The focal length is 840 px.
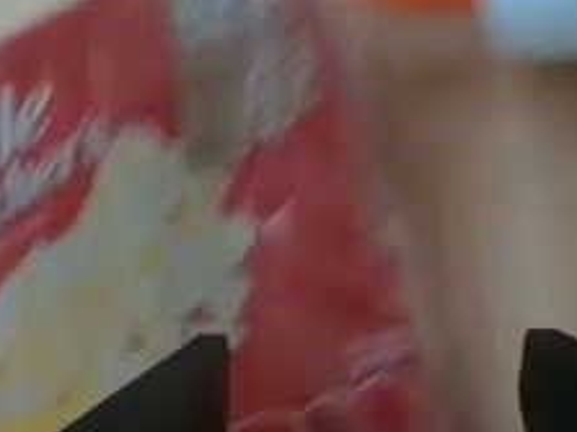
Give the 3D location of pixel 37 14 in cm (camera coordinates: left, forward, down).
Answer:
(5.2, 17.5, -4.2)

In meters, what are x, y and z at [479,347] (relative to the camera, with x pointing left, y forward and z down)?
(-0.027, 0.116, 0.018)

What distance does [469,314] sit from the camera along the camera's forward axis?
0.388 ft

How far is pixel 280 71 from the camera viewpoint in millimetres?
126

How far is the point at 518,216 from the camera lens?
11.9 cm

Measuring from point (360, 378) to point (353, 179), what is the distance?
0.027 m

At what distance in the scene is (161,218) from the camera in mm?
127

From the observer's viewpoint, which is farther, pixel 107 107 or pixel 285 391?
pixel 107 107

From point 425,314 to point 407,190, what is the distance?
0.064ft

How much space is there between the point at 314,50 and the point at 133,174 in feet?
0.111

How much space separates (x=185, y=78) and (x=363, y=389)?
0.186 ft

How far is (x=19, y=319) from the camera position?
0.133 m

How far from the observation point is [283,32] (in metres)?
0.129

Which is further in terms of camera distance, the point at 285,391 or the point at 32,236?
the point at 32,236

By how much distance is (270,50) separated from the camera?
0.128m

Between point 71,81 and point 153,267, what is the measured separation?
3.7 cm

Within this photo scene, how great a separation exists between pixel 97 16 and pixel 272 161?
0.044 meters

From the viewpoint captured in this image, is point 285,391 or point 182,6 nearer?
point 285,391

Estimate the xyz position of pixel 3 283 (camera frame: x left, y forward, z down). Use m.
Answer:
(0.046, 0.136, 0.011)

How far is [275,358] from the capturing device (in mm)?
114

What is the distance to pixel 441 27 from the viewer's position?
13.4 centimetres
